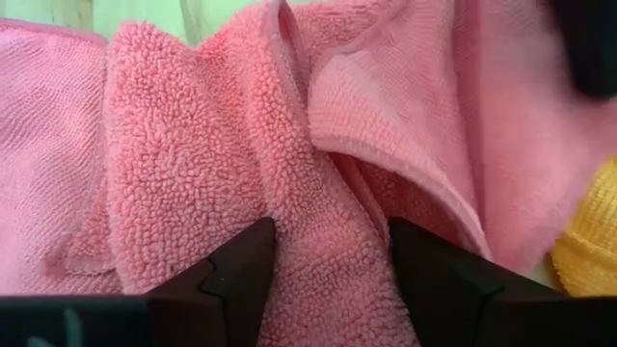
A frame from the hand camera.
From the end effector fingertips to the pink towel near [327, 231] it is 1.2 cm.
